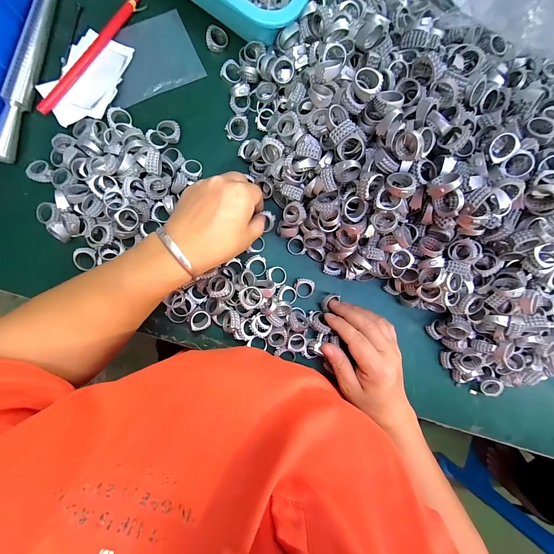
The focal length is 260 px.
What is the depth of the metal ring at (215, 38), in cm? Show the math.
Edge pixels: (215, 24), (215, 53)
Real size ≈ 3.2 cm
Size in the image = 53 - 24 = 29 px
Distance from the camera = focal length × real size / size in the image = 260 × 3.2 / 29 = 28.7 cm
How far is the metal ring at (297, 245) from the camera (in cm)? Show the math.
Edge pixels: (297, 234), (297, 255)
Real size ≈ 2.5 cm
Size in the image = 255 - 234 = 21 px
Distance from the camera = focal length × real size / size in the image = 260 × 2.5 / 21 = 31.0 cm
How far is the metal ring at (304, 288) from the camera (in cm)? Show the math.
Edge pixels: (293, 286), (314, 286)
Real size ≈ 2.6 cm
Size in the image = 314 - 293 = 21 px
Distance from the camera = focal length × real size / size in the image = 260 × 2.6 / 21 = 32.2 cm
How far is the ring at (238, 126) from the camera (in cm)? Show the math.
Edge pixels: (236, 115), (236, 141)
Real size ≈ 3.0 cm
Size in the image = 141 - 115 = 26 px
Distance from the camera = focal length × real size / size in the image = 260 × 3.0 / 26 = 30.0 cm
